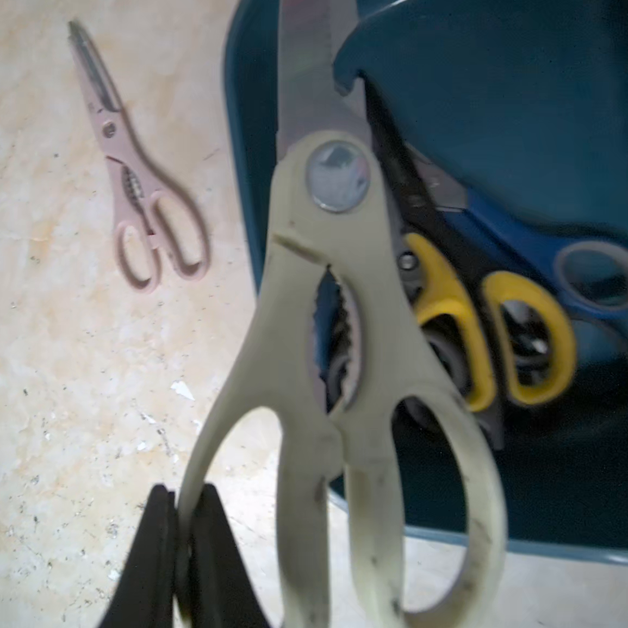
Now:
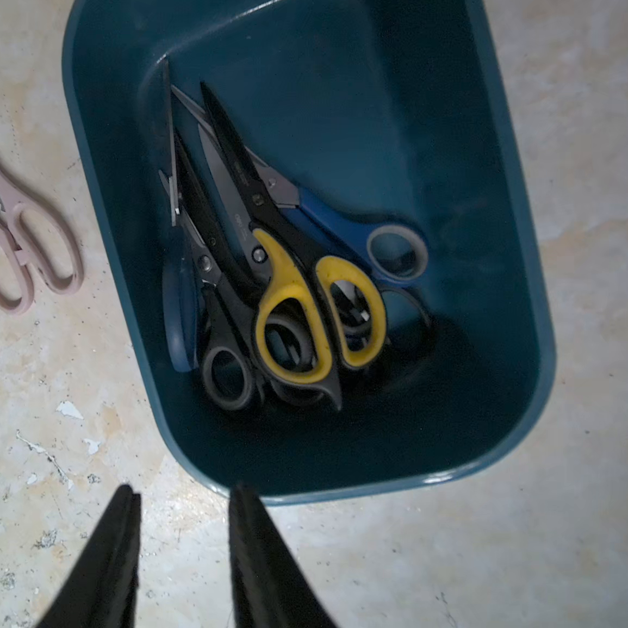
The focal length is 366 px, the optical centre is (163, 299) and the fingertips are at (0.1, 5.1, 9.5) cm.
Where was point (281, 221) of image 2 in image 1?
[442, 226]
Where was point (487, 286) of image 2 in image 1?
out of view
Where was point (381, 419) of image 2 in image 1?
[552, 470]
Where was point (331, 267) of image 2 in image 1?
[505, 284]
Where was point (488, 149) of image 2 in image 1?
out of view
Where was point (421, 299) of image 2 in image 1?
out of view
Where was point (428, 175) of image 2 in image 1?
out of view
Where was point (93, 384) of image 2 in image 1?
[207, 369]
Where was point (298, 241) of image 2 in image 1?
[462, 250]
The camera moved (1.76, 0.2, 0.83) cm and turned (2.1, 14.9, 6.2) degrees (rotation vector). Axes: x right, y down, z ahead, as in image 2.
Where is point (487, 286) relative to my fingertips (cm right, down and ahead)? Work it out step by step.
Same point in image 1: out of view, so can't triangulate
Depth ≈ 16.1 cm
Right of the camera = (x - centre x) * depth / focal length = (487 - 163) * 16.1 / 366 = 14.3 cm
Down from the camera = (y - centre y) * depth / focal length = (286 - 299) * 16.1 / 366 = -0.6 cm
From the fingertips = (right, down, depth) - fingertips = (14.3, -0.6, 16.1) - (0.1, 5.1, 9.5) = (14.2, -5.7, 6.6) cm
Between the fingers? no
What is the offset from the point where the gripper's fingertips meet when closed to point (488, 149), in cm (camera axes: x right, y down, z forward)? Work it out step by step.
Same point in image 1: out of view, so can't triangulate
Depth ≈ 14.0 cm
Right of the camera ≈ 12.5 cm
Down from the camera ≈ -5.3 cm
From the fingertips = (right, down, depth) - fingertips = (12.5, -5.3, 14.0) - (0.1, 5.1, 9.5) = (12.4, -10.4, 4.5) cm
Between the fingers? no
